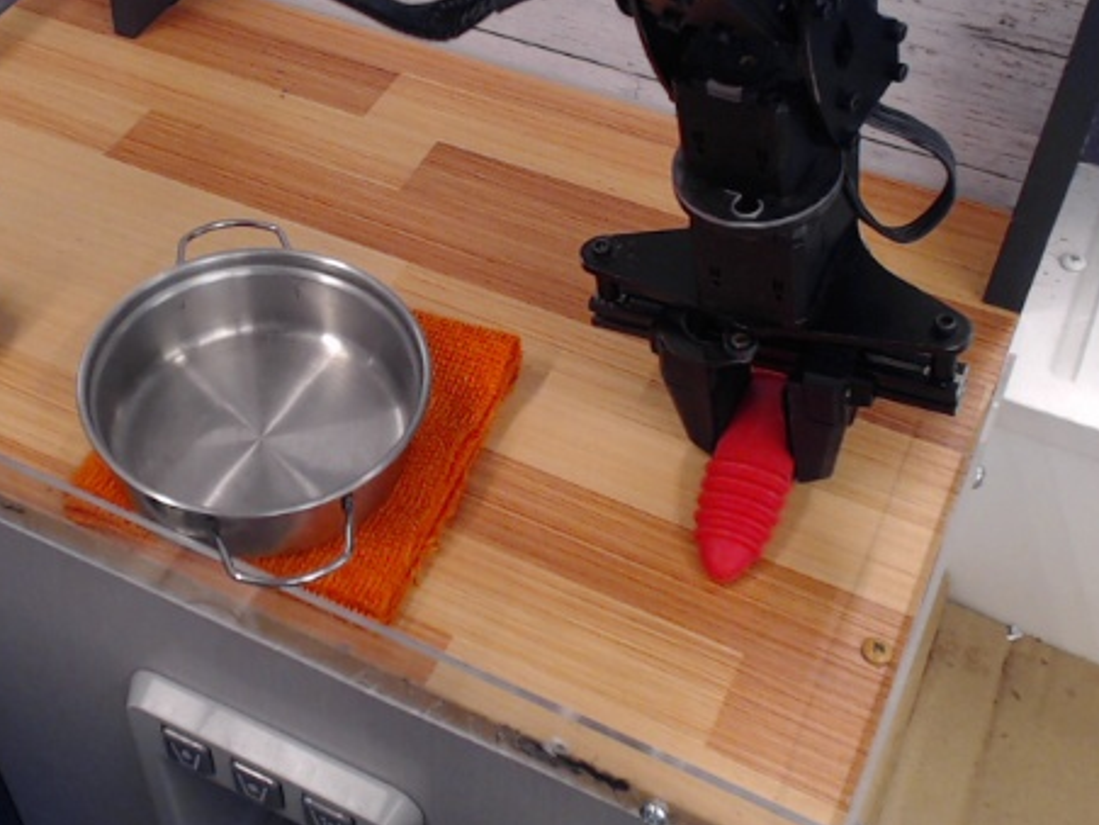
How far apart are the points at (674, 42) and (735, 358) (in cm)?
10.5
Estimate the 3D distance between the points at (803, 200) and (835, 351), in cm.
5.7
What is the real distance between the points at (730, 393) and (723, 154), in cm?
11.3
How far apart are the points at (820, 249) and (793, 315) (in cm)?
1.8
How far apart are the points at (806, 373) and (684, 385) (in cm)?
3.6
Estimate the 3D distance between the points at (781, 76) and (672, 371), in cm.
11.0
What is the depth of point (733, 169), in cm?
34.7
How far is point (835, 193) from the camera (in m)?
0.349
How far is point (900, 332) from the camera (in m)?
0.371
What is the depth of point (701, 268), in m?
0.378
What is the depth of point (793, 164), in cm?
33.7
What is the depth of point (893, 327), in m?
0.373
